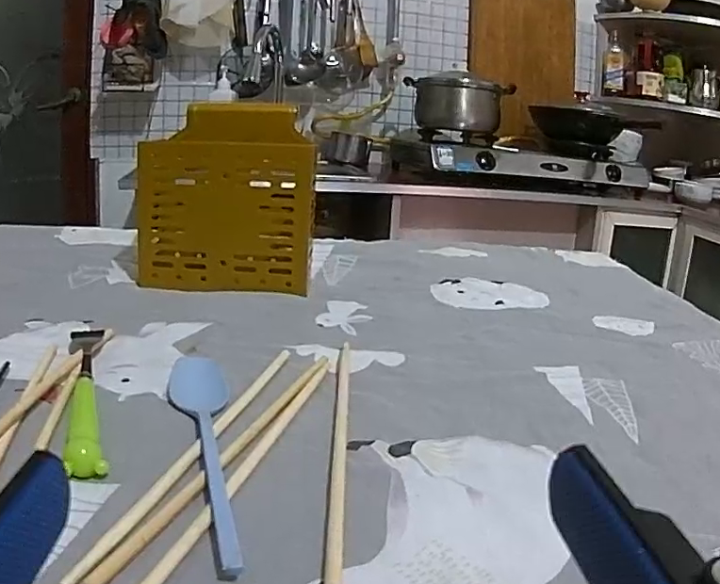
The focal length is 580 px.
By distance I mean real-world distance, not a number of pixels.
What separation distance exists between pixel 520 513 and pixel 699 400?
0.191 m

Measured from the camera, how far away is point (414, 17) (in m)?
1.745

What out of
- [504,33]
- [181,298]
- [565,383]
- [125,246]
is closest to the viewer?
[565,383]

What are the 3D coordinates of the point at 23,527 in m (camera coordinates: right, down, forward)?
(-0.056, 0.040, 0.080)

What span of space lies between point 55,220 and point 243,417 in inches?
66.54

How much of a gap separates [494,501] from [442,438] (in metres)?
0.056

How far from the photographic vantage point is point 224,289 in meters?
0.490

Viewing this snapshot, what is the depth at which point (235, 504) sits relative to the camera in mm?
226

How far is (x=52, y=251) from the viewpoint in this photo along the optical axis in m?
0.560

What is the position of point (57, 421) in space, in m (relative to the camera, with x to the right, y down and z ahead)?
(-0.151, 0.067, 0.260)

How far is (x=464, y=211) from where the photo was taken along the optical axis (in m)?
1.406

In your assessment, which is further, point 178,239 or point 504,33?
point 504,33

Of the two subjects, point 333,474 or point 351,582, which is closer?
point 351,582

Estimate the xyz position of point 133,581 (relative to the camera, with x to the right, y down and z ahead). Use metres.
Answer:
(-0.077, 0.102, 0.174)

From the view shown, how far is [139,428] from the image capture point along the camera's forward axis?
10.71 inches

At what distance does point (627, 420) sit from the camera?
1.023ft

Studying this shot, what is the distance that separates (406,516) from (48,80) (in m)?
1.814

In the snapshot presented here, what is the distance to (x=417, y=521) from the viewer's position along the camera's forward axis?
0.223 meters

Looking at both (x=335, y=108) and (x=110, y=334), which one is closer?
(x=110, y=334)

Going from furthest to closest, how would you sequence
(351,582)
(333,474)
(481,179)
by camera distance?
(481,179), (333,474), (351,582)

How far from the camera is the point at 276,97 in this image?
1.673 m

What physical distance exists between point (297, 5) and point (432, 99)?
0.525 metres

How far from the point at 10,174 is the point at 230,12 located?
0.880 m
